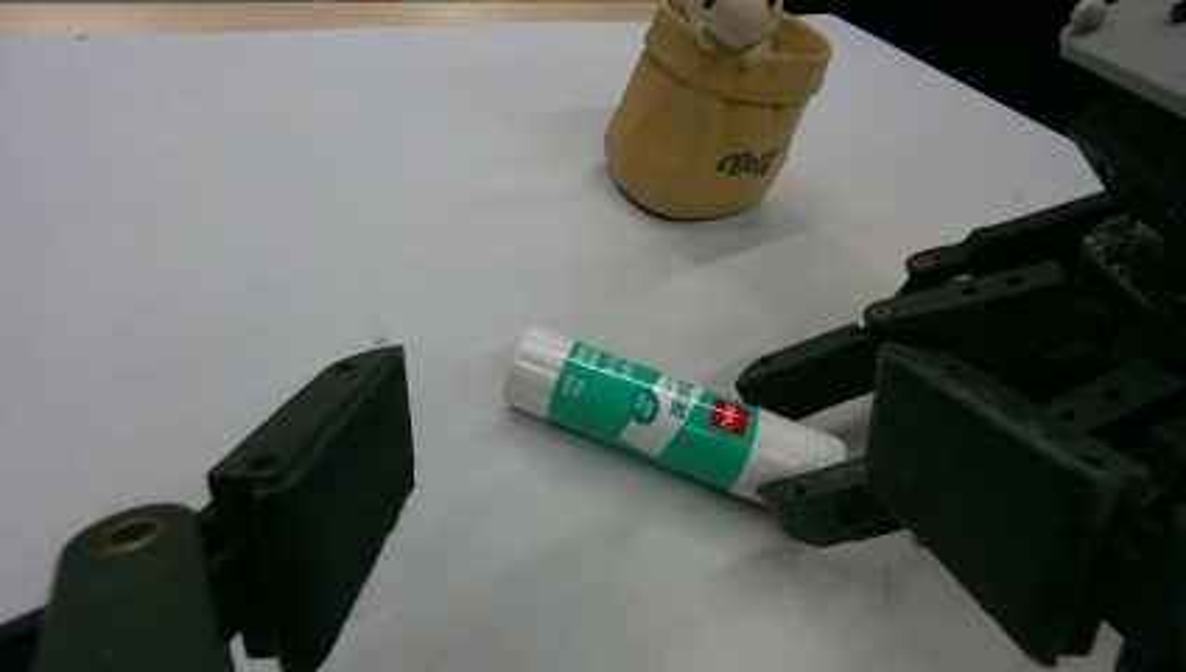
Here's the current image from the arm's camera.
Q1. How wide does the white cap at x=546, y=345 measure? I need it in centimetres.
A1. Roughly 1.3 cm.

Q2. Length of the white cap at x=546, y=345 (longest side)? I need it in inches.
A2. My estimate is 1.0 in.

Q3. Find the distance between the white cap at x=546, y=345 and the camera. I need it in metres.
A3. Around 0.175 m.

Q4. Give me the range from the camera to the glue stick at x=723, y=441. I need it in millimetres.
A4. The camera is 166 mm from the glue stick at x=723, y=441.

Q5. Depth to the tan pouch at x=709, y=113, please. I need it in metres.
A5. The tan pouch at x=709, y=113 sits about 0.243 m away.

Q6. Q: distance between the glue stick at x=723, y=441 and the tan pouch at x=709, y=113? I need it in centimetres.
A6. I'd say 14.1 cm.

